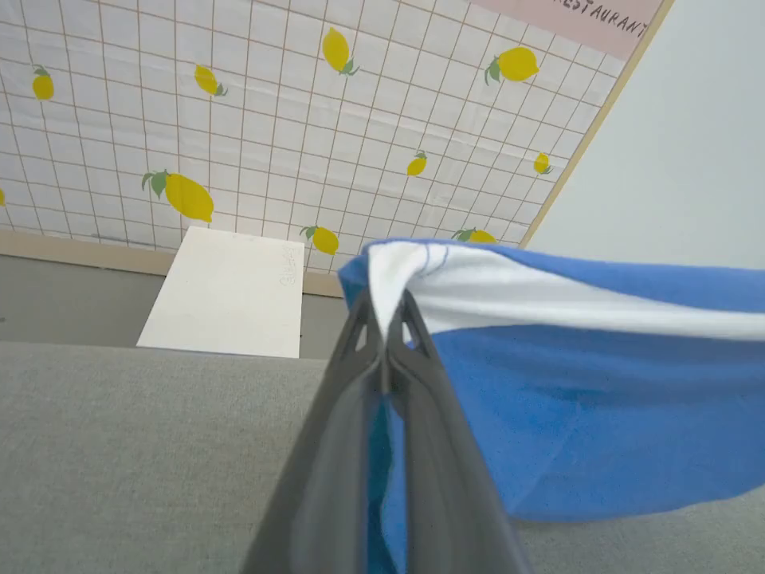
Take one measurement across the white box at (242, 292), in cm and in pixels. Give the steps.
Actual size ≈ 22.0 cm
Endpoints: (162, 285), (301, 298)
Size in pixels = √((301 − 162)² + (298 − 285)²) = 140 px
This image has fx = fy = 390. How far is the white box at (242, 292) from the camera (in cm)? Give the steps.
Depth = focal length × actual size ÷ size in pixels = 390 × 22.0 ÷ 140 = 61.3 cm
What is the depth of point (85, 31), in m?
0.517
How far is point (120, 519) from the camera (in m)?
0.201
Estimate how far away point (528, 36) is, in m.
0.585
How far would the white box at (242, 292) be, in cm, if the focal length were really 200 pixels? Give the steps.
Depth = focal length × actual size ÷ size in pixels = 200 × 22.0 ÷ 140 = 31.4 cm
